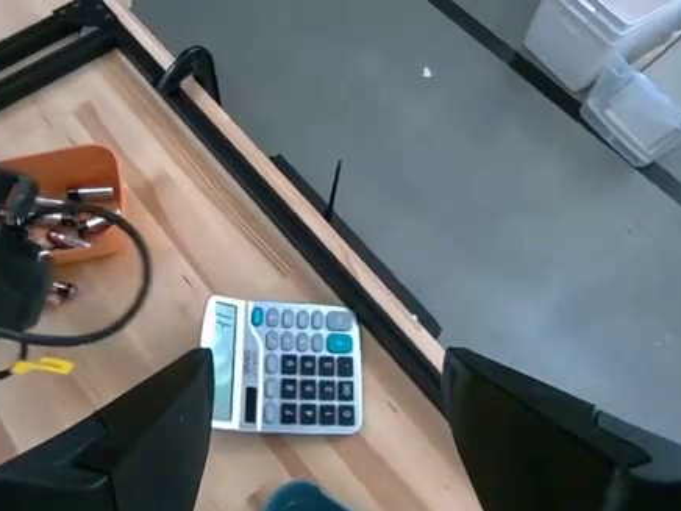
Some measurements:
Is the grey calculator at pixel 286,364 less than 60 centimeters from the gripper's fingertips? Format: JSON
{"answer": true}
